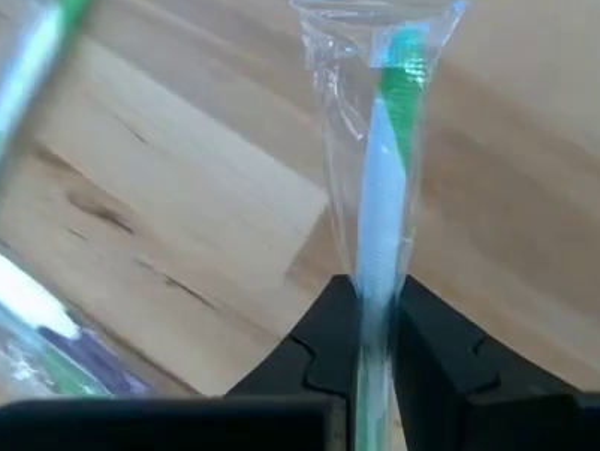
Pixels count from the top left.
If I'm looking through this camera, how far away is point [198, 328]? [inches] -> 6.9 in, roughly.
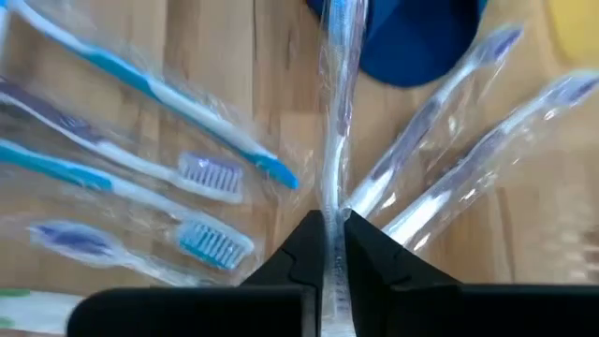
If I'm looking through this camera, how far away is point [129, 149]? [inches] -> 5.3 in, roughly.
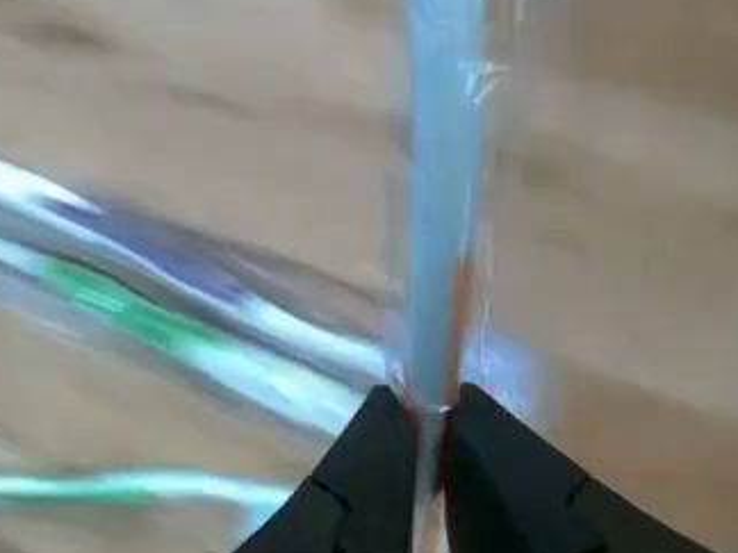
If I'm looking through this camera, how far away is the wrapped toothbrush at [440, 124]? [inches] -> 6.1 in, roughly.
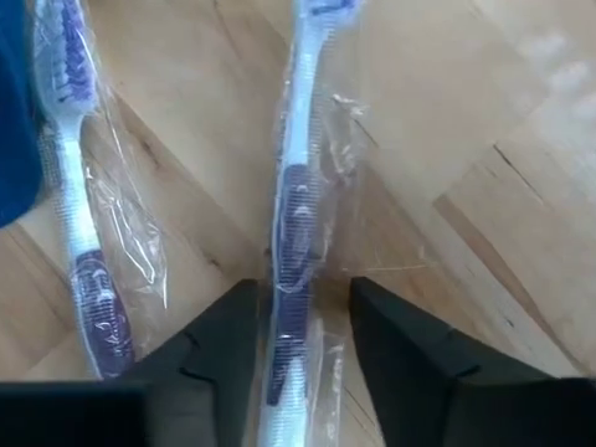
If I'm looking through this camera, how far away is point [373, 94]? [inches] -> 4.3 in, roughly.
